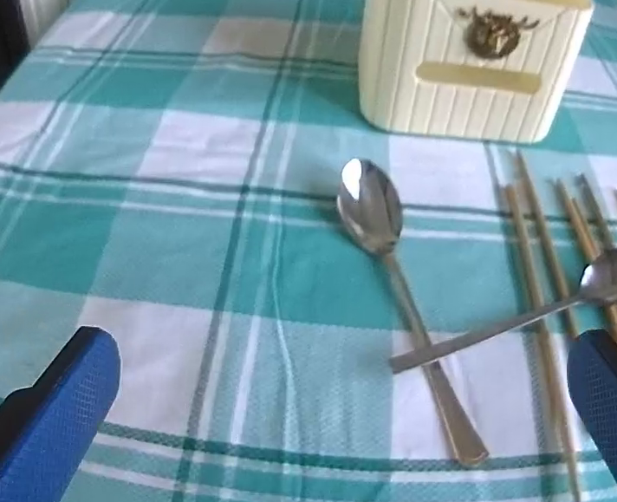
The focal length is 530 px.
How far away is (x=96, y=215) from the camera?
1.101ft

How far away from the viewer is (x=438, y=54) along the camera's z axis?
34.4 centimetres

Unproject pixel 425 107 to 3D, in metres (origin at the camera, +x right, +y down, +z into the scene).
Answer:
(0.087, -0.105, 0.382)

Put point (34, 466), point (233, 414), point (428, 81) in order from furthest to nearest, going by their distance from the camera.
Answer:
point (428, 81)
point (233, 414)
point (34, 466)

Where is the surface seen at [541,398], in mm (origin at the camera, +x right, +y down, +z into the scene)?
(124, 84, 266)

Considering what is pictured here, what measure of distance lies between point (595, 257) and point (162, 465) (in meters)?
0.283

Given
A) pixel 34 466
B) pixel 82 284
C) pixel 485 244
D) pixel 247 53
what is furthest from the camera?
pixel 247 53

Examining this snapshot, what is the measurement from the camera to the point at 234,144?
1.268 feet

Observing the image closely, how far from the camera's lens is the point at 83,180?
1.162 ft

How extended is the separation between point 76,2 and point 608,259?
1.967 ft

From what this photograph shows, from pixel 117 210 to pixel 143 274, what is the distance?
0.191ft

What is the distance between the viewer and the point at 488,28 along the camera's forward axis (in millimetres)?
323

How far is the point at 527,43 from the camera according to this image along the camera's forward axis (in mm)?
331

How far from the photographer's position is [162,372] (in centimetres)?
27.0

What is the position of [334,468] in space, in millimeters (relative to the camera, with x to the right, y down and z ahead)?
(11, 105, 243)

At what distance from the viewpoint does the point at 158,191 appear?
352mm

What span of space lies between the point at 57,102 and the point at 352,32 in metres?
0.292

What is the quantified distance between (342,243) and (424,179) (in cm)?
8.6

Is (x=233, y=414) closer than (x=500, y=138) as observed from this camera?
Yes

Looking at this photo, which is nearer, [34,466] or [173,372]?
[34,466]

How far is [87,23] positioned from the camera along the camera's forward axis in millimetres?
502

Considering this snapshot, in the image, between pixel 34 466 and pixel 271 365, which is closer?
pixel 34 466

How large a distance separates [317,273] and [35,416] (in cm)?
24.1
